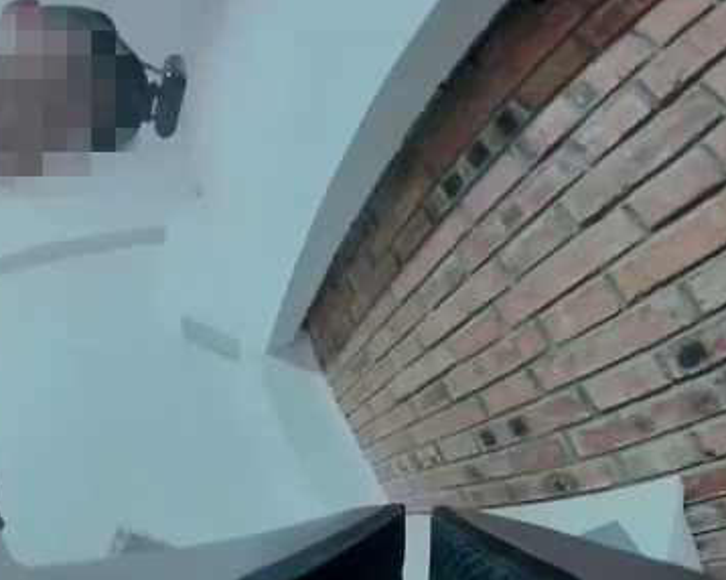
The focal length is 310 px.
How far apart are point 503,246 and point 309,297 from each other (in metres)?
0.540

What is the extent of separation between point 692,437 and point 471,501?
0.456m

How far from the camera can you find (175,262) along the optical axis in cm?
119.9

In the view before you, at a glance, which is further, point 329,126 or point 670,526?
point 329,126

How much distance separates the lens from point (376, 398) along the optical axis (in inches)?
30.04

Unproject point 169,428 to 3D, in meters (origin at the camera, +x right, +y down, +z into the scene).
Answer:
(-0.628, 0.399, 0.849)

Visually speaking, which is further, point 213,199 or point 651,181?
point 213,199

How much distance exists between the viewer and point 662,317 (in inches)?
10.26

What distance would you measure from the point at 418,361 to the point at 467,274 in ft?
0.722

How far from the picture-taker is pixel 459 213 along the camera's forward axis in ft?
1.660

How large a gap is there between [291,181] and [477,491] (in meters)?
0.754

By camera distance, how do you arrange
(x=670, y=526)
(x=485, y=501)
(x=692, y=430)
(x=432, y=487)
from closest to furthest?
1. (x=670, y=526)
2. (x=692, y=430)
3. (x=485, y=501)
4. (x=432, y=487)

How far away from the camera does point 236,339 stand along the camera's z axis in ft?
3.242

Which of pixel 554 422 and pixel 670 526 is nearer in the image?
pixel 670 526

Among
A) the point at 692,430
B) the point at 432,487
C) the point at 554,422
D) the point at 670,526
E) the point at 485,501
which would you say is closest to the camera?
the point at 670,526

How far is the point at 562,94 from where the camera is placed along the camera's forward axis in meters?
0.346

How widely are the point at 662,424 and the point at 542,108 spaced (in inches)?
18.02

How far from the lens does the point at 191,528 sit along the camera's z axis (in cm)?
68.7

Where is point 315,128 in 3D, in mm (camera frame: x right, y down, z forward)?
(-92, -296, 564)

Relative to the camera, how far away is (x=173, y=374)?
3.142 feet

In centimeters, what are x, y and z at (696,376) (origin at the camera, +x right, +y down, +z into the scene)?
(38.2, 7.7, 22.1)

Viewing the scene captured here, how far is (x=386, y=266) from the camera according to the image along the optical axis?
2.201ft

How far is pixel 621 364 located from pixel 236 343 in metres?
1.029
